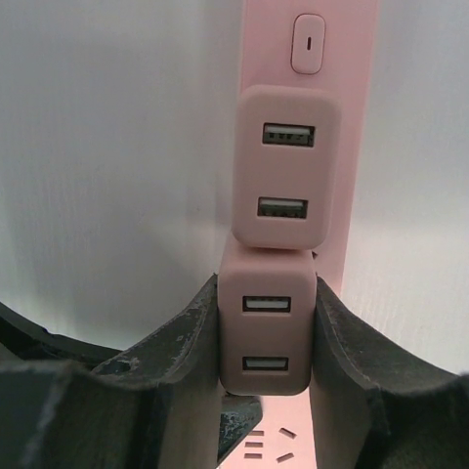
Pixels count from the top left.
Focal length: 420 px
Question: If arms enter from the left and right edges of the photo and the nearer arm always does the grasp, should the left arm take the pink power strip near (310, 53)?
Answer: no

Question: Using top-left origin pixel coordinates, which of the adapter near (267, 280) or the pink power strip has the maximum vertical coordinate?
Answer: the adapter

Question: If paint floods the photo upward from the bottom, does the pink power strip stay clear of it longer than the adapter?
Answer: yes

